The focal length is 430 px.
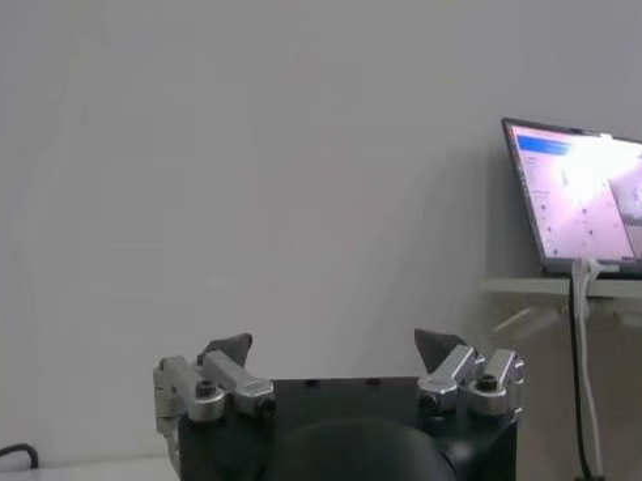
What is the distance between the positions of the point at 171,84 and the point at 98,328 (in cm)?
33.7

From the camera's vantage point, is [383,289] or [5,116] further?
[383,289]

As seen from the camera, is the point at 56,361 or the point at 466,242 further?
the point at 466,242

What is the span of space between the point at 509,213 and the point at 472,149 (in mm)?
127

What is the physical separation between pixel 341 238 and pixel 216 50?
322mm

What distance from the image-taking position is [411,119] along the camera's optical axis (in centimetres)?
69.7

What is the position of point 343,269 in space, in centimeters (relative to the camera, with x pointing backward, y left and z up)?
(-64.6, -3.3, -4.4)

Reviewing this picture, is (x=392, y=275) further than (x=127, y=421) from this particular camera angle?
Yes

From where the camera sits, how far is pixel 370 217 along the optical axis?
0.66 m

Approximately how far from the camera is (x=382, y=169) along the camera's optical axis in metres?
0.68

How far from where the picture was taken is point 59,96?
1.790 feet

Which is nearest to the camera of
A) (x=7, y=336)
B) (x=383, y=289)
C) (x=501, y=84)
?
(x=7, y=336)

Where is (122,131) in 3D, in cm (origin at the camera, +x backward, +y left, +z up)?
(-57.0, 26.0, 14.3)

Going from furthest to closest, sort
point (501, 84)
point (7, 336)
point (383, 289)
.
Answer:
point (501, 84)
point (383, 289)
point (7, 336)

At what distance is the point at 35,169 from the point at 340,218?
40.2 cm

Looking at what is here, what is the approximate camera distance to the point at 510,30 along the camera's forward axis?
769 millimetres

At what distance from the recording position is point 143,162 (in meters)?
0.58

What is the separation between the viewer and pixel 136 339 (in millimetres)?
563

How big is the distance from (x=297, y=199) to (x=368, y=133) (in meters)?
0.15

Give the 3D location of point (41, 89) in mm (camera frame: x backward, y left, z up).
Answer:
(-538, 347, 187)

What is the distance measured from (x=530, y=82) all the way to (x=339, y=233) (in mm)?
460

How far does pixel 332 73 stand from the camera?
2.180 feet

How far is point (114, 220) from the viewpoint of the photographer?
56.2cm
